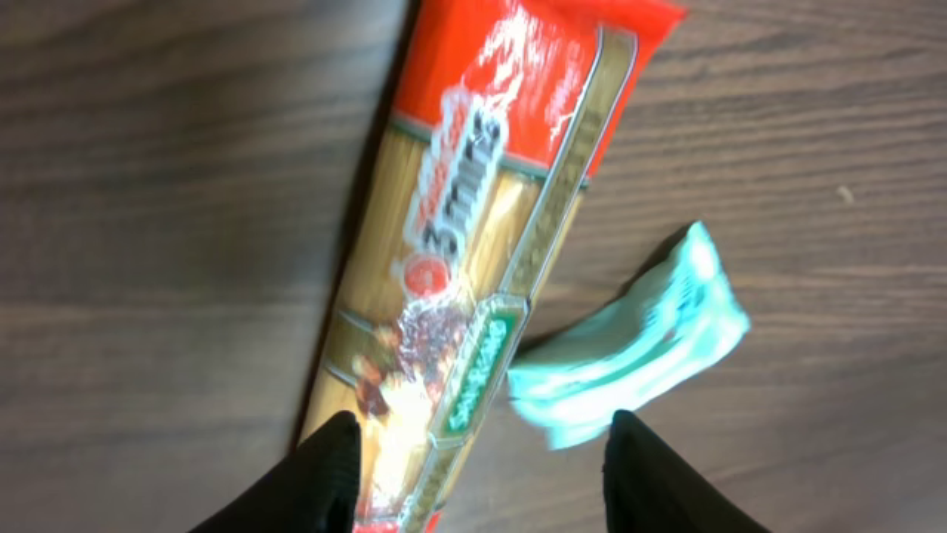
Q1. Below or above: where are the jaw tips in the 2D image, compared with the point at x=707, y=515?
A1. The jaw tips appear above the point at x=707, y=515 in the 2D image.

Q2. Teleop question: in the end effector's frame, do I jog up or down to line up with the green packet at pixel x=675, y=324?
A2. In the gripper's frame, the vertical direction toward the green packet at pixel x=675, y=324 is down.

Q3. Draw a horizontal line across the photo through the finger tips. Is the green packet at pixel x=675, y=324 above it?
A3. Yes.

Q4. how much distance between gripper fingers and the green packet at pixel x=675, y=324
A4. From the fingertips, the distance to the green packet at pixel x=675, y=324 comes to 0.172 meters.

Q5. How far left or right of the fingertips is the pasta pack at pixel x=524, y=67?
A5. Seen from the wrist camera, the pasta pack at pixel x=524, y=67 is offset from the fingertips by 0.016 meters to the right.

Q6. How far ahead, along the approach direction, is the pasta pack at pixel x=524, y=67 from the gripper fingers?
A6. The remaining forward travel before the fingers are even with the pasta pack at pixel x=524, y=67 is 0.090 meters.

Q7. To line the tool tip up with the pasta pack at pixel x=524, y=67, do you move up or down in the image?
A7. In the gripper's camera frame, the direction toward the pasta pack at pixel x=524, y=67 is up.

